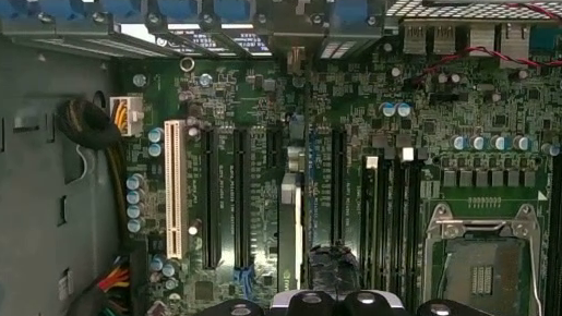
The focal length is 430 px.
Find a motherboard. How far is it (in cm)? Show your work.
Location: (263, 162)
Endpoints: (126, 182), (552, 183)
Apparent size = sqrt((552 - 126)**2 + (183 - 182)**2) = 426 px
True size ~ 27.2 cm
Depth = focal length * true size / apparent size = 430 * 27.2 / 426 = 27.5 cm
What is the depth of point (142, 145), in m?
0.271
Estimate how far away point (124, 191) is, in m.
0.274
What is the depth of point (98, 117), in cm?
23.2
